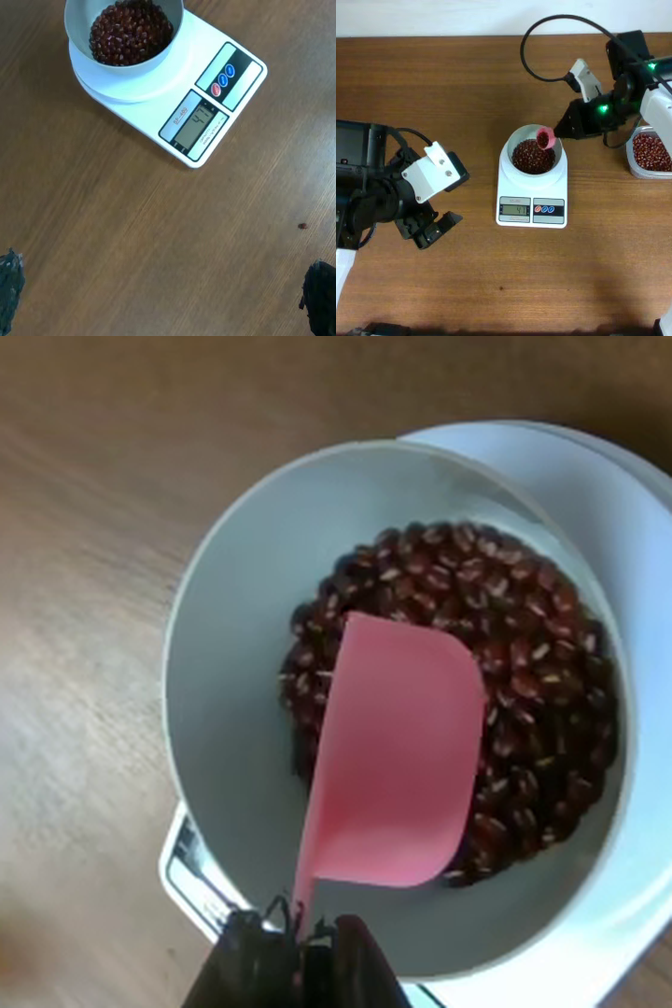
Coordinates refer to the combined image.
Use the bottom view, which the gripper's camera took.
Judging by eye, the beans seen at (536, 670) are 19.0 centimetres from the camera.
The range from the camera to the surface at (387, 807) is 11.1 centimetres.
Between the spoon seen at (389, 756) and the surface at (75, 786), the greater distance from the camera belongs to the surface at (75, 786).
In terms of distance to the camera, between the surface at (586, 995) and the surface at (646, 582) the larger belongs to the surface at (586, 995).
The surface at (659, 356) appears at a camera distance of 21.5 centimetres.
The vector from the surface at (75, 786) to the spoon seen at (389, 756) has a length of 28.8 centimetres.
In camera coordinates, the surface at (248, 557) has a depth of 20.4 centimetres.
